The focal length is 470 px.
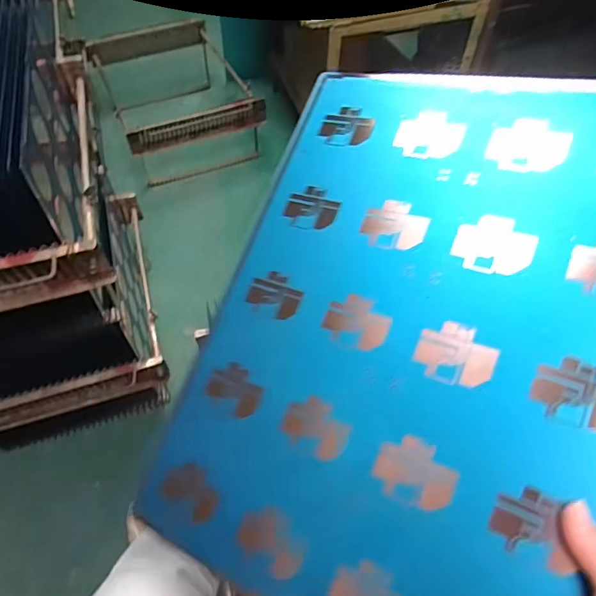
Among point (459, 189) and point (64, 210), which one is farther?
point (64, 210)

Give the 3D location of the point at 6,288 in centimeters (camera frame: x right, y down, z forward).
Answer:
(-38.2, -1.3, 61.5)

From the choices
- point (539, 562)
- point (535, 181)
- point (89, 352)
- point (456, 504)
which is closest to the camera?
point (539, 562)

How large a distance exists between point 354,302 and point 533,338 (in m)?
0.13

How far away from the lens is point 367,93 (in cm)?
44.5

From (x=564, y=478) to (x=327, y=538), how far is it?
160 millimetres

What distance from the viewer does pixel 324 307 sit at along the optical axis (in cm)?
38.8

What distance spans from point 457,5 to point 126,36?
1.00 m

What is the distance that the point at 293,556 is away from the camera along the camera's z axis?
1.107 feet

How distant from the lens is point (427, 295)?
36.1cm

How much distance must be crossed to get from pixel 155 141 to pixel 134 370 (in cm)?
74.5

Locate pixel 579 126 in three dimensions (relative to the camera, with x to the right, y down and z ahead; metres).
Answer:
(0.212, -0.129, 0.353)

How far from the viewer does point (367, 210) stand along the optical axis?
403 millimetres

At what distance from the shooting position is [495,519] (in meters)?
0.30

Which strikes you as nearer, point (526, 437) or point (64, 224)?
point (526, 437)

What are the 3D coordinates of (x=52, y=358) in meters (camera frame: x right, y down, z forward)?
(-0.424, 0.104, 0.810)

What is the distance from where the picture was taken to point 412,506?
1.048ft

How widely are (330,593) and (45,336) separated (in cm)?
65.4

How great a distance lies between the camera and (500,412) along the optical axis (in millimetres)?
315

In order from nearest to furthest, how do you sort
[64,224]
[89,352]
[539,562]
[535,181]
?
[539,562]
[535,181]
[64,224]
[89,352]

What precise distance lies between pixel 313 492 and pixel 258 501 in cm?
4.5

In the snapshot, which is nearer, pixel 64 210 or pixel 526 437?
pixel 526 437

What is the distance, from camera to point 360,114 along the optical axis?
0.44 meters
